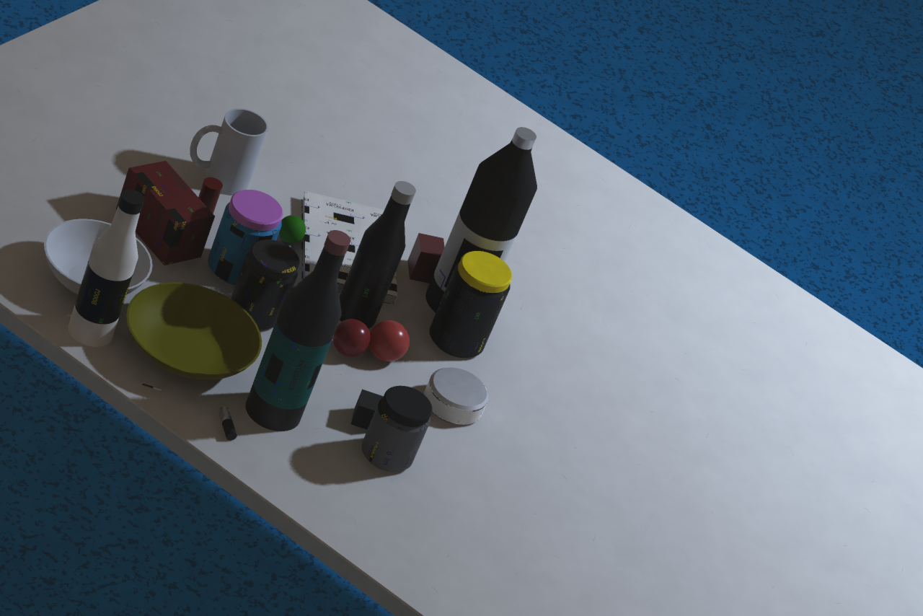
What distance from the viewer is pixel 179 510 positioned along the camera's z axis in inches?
178.62

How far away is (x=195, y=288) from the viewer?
3.534 metres

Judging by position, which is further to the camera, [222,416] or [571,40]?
[571,40]

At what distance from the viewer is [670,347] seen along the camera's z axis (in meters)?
3.853

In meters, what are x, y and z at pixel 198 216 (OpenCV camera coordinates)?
(-0.362, -0.126, 3.592)

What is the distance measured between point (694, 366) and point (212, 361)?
76.3 centimetres

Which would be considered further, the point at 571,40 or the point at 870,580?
the point at 571,40

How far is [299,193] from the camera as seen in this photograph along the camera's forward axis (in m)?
3.845

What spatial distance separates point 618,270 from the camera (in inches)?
155.92

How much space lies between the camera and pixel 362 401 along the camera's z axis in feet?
11.384

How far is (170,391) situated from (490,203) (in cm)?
52.7

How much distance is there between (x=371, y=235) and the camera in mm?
3563

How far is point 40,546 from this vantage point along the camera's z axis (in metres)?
4.362

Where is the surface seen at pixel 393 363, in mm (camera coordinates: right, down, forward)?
(-94, 76, 3611)

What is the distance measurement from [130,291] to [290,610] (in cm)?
110.2

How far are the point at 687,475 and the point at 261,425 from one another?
620mm

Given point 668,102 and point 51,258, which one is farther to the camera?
point 668,102
